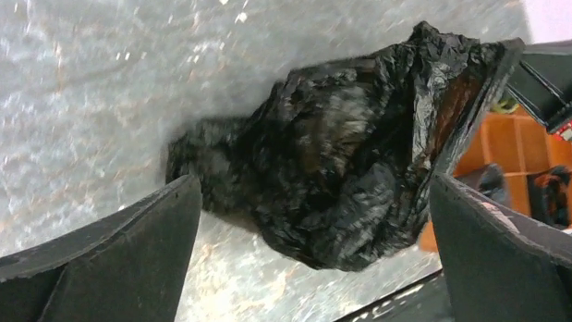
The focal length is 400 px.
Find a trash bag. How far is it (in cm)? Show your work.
Pixel: (319, 165)
Edge pixels: (322, 64), (410, 245)
Apparent span = √((410 − 322)² + (245 − 64)²) = 201 px
Real span ≈ 15.5 cm
Distance from the camera = focal length × real span ÷ apparent span = 400 × 15.5 ÷ 201 = 30.8 cm
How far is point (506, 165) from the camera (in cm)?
55.5
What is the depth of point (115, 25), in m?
0.348
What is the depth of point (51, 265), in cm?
7.2
